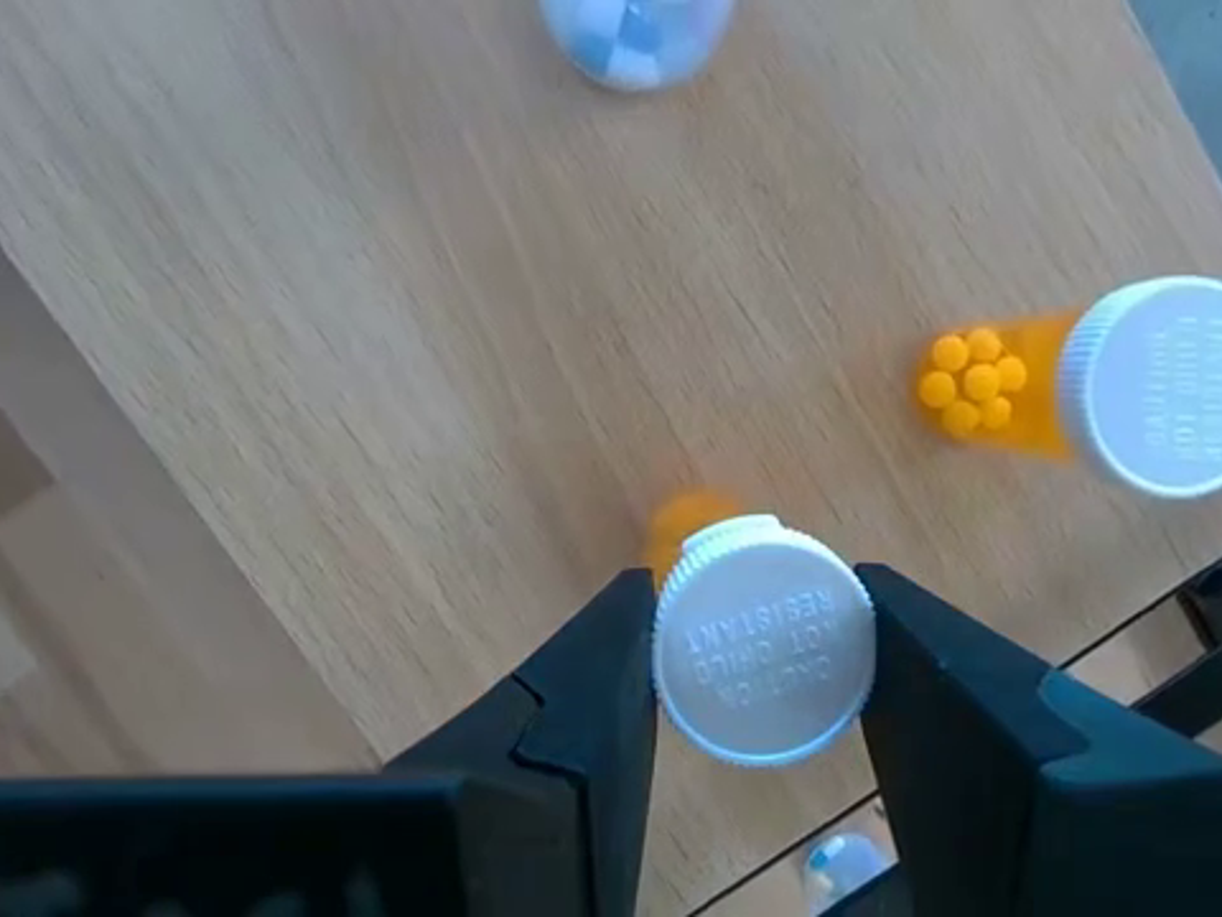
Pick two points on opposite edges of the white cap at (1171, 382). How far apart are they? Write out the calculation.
Actual span: about 2.5 cm
Edge pixels: (1171, 278), (1171, 495)
Span in pixels = 495 - 278 = 217 px
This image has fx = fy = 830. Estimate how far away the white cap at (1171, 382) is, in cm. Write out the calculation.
Depth = focal length * actual span / span in pixels = 830 * 2.5 / 217 = 9.6 cm
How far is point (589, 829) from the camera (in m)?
0.06
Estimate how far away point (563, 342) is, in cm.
14.9
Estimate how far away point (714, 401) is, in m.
0.15
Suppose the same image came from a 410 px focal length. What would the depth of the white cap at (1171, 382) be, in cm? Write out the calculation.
Depth = focal length * actual span / span in pixels = 410 * 2.5 / 217 = 4.7 cm
